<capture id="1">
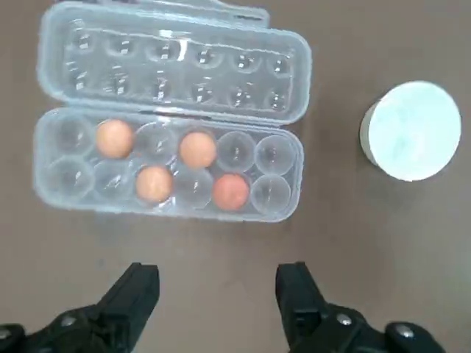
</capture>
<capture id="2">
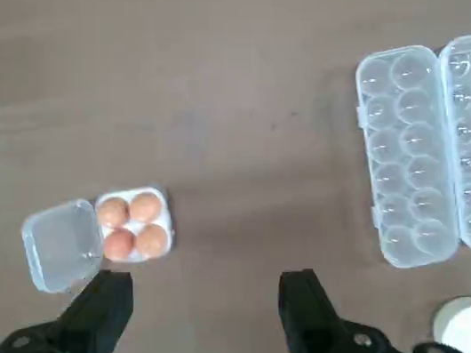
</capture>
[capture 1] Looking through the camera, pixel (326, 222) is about 15.2 in away.
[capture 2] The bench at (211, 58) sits 19.0 in from the camera.
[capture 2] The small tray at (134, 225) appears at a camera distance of 19.2 in.
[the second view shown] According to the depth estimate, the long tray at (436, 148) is 18.9 in from the camera.
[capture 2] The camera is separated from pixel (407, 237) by 19.8 in.
